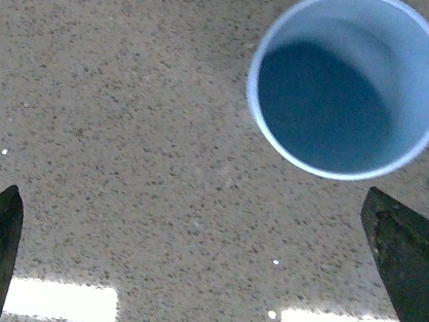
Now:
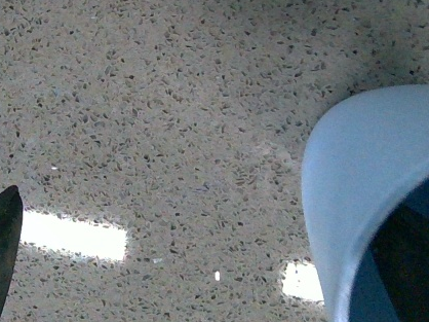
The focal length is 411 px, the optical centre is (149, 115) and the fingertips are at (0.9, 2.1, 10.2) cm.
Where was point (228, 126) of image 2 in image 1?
[202, 80]
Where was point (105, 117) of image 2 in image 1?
[121, 84]
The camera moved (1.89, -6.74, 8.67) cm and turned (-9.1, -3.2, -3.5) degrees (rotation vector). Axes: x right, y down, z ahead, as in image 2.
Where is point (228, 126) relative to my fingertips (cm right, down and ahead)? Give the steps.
Same point in image 1: (202, 80)
Lens distortion: small
Corrected for the turn = (202, 80) rotated by (9.1, 3.2, 3.5) degrees = (231, 16)
Disparity in y = 16 - 126 = -110 px
Pixels from centre = 16 - 115 = -99 px
Depth = (focal length * move down - pixels from centre * move ahead) / disparity = (411 * (-6.74) - (-99) * 8.67) / (-110) = (-2770.14 - (-858.33)) / (-110) = -1911.81 / (-110) = 17.4 cm
Right of the camera = (x - centre x) * depth / focal length = (228 - 149) * 17.4 / 411 = 3.3 cm
Down from the camera = (y - centre y) * depth / focal length = (126 - 115) * 17.4 / 411 = 0.5 cm
From the fingertips = (right, down, depth) - fingertips = (3.3, 0.5, 17.4) - (0.9, 2.1, 10.2) = (2.4, -1.6, 7.2) cm
Is that point where the fingertips would close? no
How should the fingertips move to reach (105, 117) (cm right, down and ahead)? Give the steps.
Same point in image 1: (121, 84)
Lens distortion: small
Corrected for the turn = (121, 84) rotated by (9.1, 3.2, 3.5) degrees = (148, 16)
Disparity in y = 16 - 117 = -101 px
Pixels from centre = 16 - 115 = -99 px
Depth = (focal length * move down - pixels from centre * move ahead) / disparity = (411 * (-6.74) - (-99) * 8.67) / (-101) = (-2770.14 - (-858.33)) / (-101) = -1911.81 / (-101) = 18.9 cm
Right of the camera = (x - centre x) * depth / focal length = (105 - 149) * 18.9 / 411 = -2.0 cm
Down from the camera = (y - centre y) * depth / focal length = (117 - 115) * 18.9 / 411 = 0.1 cm
From the fingertips = (right, down, depth) - fingertips = (-2.0, 0.1, 18.9) - (0.9, 2.1, 10.2) = (-2.9, -2.0, 8.7) cm
Is that point where the fingertips would close? no
